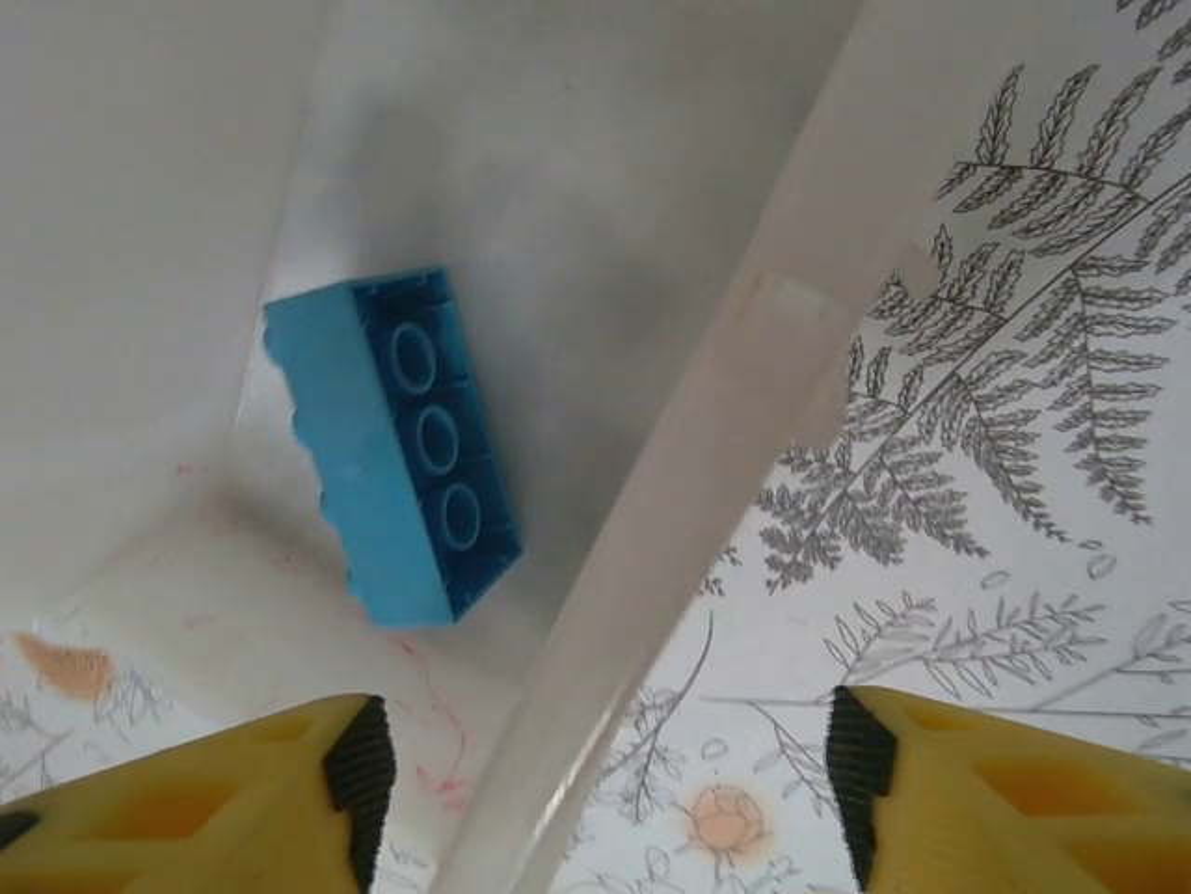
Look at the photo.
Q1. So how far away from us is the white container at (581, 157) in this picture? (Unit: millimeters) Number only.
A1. 133

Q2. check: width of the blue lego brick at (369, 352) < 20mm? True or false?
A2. False

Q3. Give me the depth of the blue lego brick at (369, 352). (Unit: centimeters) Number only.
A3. 12.4

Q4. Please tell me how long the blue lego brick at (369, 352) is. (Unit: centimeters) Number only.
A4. 6.3

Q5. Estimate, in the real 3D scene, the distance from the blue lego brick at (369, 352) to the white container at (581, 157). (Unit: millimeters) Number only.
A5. 52

